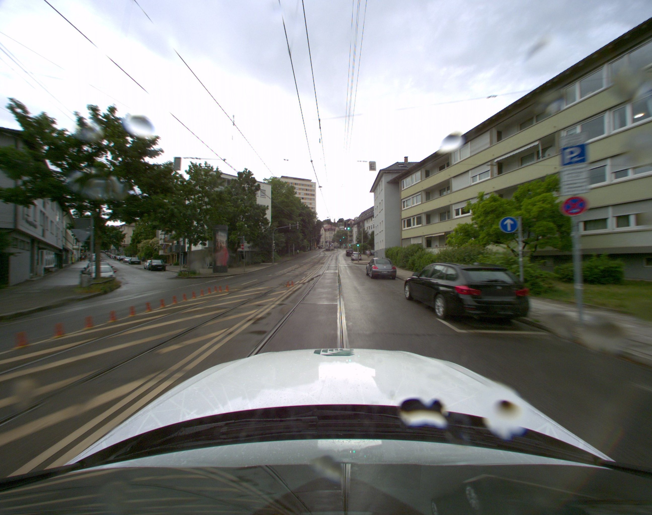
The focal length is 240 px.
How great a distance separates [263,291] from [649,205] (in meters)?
20.0

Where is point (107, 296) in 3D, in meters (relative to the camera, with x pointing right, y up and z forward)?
(-10.84, -1.93, 11.88)

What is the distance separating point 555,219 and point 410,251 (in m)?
11.8

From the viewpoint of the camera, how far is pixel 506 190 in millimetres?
21036

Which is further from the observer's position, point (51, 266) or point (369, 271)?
point (51, 266)

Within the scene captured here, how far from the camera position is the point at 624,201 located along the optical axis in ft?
43.8

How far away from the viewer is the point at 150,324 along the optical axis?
5.88 meters

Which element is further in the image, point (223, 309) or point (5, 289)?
point (5, 289)

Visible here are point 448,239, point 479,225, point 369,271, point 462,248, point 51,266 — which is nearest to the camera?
point 462,248

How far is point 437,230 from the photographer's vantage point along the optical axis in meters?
27.4

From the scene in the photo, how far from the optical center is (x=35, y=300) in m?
9.85

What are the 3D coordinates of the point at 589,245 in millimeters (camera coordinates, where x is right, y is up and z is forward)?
(15758, 662, 14852)

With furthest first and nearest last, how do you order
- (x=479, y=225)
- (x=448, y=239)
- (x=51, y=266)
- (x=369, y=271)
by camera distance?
(x=51, y=266), (x=369, y=271), (x=448, y=239), (x=479, y=225)

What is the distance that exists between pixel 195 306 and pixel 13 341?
3.75 metres

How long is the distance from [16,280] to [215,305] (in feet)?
65.0

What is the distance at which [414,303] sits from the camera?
8106 mm

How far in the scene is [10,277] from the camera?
50.7ft

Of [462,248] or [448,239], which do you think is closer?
[462,248]

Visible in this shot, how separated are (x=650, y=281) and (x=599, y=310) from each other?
10.0m

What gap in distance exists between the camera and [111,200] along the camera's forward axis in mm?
14464

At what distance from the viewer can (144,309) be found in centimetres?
795

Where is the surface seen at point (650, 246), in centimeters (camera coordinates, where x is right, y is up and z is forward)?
(1636, 48, 1246)

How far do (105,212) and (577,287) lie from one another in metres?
27.7
